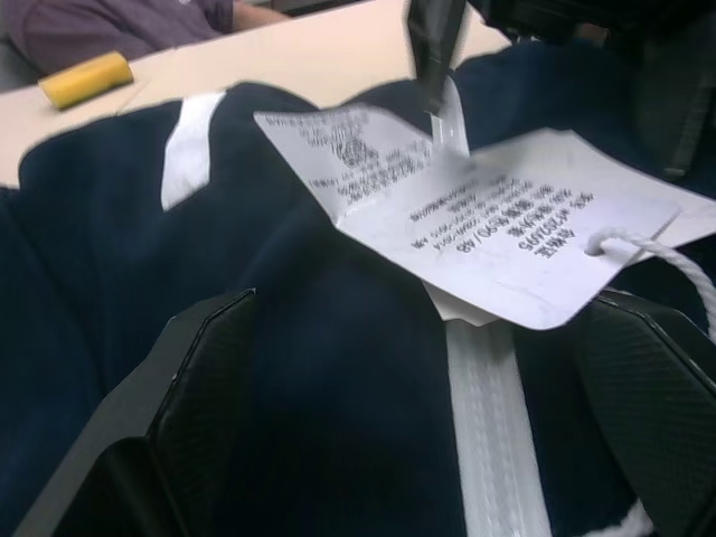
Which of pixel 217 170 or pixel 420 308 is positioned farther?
pixel 217 170

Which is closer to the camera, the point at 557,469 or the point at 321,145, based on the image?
the point at 557,469

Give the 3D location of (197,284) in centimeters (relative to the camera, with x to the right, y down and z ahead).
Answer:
(-4.6, 0.4, 12.6)

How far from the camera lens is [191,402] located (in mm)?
65

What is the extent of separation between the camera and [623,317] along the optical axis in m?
0.08

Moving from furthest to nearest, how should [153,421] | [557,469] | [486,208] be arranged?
[486,208] > [557,469] > [153,421]

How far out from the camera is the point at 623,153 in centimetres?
14.6

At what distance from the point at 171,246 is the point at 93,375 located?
4.3 centimetres

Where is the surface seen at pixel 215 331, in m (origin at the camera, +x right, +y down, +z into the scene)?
(-0.025, 0.011, 0.076)

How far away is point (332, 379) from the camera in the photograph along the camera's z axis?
0.10 metres

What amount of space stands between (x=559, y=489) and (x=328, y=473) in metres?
0.04

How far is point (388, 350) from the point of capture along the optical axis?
105 mm

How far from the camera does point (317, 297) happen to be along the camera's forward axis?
0.12 metres

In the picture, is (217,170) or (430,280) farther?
(217,170)

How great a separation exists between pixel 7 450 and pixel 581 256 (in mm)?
139

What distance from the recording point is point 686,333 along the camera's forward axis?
0.230 feet

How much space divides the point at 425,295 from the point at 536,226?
3.7cm

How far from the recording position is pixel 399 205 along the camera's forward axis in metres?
0.14

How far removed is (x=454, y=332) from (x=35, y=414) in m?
0.10

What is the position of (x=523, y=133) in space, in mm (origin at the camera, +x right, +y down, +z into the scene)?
(61, -50, 162)

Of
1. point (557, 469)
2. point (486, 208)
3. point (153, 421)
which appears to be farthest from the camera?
point (486, 208)

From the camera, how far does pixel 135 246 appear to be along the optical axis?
137 millimetres

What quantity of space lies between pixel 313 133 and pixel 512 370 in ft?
0.36
